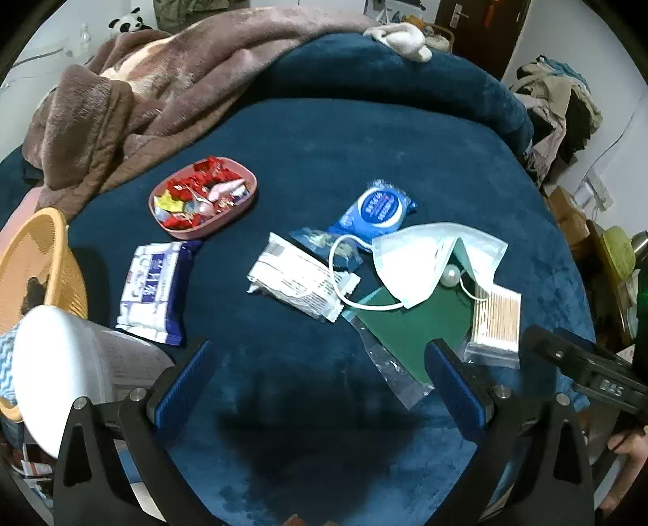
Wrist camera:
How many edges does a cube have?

A cube has 12 edges.

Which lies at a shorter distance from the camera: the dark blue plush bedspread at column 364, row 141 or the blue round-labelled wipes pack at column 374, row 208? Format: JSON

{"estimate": "blue round-labelled wipes pack"}

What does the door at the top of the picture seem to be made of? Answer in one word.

Wood

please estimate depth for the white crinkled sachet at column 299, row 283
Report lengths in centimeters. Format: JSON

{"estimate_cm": 23}

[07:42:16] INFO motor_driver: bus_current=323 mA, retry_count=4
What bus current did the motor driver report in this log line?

The motor driver reported a bus current of 323 mA.

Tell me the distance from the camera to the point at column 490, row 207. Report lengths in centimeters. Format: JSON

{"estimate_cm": 35}

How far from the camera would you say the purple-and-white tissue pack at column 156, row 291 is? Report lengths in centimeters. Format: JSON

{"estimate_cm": 21}

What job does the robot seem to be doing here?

Tidying up small items

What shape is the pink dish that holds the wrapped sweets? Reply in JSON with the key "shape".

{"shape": "heart"}

